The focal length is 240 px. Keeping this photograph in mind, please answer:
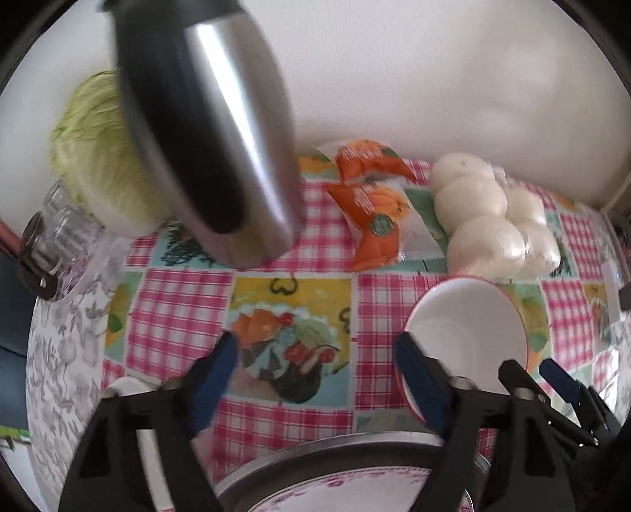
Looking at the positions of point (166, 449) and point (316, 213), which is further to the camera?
point (316, 213)

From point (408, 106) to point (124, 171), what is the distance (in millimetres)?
336

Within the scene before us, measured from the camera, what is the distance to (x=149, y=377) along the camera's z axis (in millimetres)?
188

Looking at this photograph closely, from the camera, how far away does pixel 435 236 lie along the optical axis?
23.6 cm

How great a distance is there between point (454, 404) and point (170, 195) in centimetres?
21.1

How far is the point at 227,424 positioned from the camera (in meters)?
0.171

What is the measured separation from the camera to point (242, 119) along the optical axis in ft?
0.375

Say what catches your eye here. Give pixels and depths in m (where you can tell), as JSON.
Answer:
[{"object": "cabbage", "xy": [99, 173]}, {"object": "steel thermos jug", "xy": [209, 138], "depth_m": 0.114}, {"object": "small white dish", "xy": [124, 388], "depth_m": 0.129}, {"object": "floral plate", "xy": [347, 492]}, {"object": "metal tray", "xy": [316, 449], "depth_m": 0.112}]

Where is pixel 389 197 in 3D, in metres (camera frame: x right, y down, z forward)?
(0.068, -0.067, 0.208)

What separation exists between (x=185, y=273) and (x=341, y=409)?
206 millimetres

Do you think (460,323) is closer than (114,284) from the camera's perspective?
Yes

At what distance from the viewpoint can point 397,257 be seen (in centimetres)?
21.0

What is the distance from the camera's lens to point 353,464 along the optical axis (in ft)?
0.358

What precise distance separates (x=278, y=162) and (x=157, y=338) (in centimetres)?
20.6

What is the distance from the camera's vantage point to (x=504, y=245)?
15.4 cm

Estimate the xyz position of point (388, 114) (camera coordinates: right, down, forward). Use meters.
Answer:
(0.099, -0.209, 0.264)

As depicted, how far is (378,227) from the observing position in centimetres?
19.6
